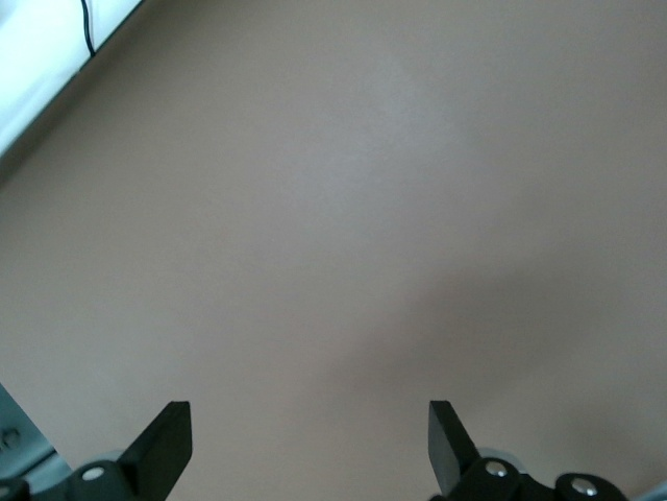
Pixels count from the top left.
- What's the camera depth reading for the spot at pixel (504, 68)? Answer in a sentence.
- The camera is 476 millimetres from the spot at pixel (504, 68).
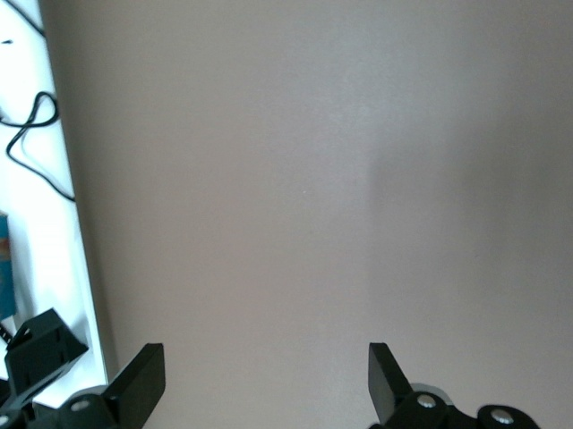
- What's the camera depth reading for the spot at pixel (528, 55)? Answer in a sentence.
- The camera is 281 millimetres from the spot at pixel (528, 55).
